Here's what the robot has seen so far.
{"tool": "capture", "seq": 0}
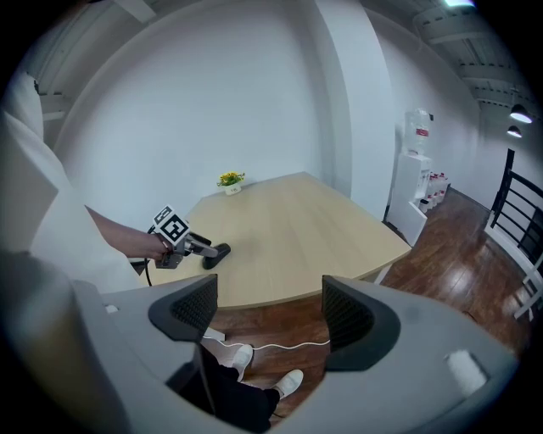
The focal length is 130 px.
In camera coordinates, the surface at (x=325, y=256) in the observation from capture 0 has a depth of 33.5 cm.
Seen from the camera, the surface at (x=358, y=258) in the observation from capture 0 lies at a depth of 29.7 cm.
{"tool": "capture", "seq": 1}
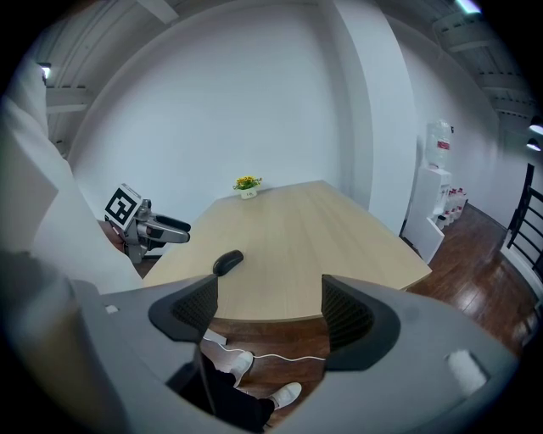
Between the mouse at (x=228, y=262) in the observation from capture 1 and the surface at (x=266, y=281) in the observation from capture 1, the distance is 13.8 cm.
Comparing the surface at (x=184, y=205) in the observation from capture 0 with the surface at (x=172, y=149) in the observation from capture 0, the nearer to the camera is the surface at (x=172, y=149) in the observation from capture 0.
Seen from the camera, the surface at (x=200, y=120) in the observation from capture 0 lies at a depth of 80.7 cm.
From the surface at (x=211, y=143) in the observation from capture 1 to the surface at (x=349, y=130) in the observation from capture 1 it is 116.2 cm.
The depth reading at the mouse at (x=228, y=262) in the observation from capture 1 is 38.0 cm.
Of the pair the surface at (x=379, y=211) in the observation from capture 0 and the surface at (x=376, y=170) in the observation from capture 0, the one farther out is the surface at (x=379, y=211) in the observation from capture 0.
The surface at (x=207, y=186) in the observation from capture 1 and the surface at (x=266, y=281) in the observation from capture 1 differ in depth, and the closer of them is the surface at (x=266, y=281) in the observation from capture 1.
